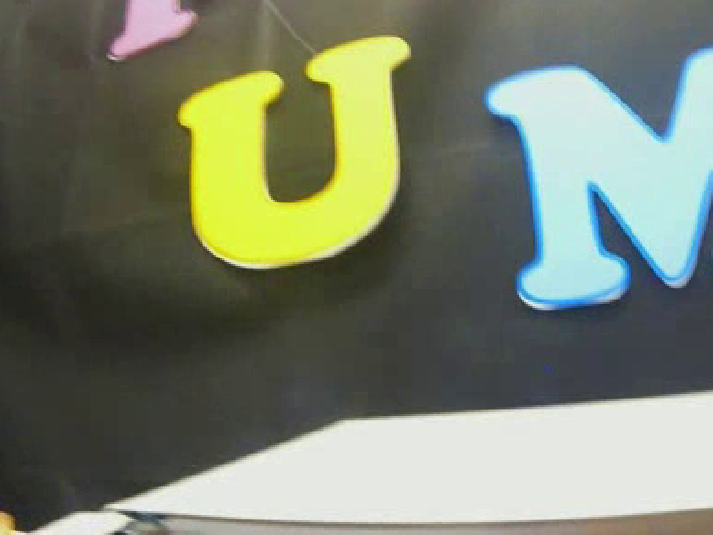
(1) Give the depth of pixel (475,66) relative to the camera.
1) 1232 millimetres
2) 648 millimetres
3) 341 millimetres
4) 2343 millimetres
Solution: 2) 648 millimetres
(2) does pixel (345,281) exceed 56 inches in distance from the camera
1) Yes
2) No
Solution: 2) No
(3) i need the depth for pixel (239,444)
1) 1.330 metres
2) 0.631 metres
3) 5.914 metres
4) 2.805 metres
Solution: 2) 0.631 metres
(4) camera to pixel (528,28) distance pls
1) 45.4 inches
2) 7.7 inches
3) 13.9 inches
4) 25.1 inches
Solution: 4) 25.1 inches
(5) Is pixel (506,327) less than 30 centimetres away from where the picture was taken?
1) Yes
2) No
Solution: 2) No
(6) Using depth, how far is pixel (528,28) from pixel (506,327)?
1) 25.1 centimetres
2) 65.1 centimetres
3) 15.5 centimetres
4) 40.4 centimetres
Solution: 4) 40.4 centimetres
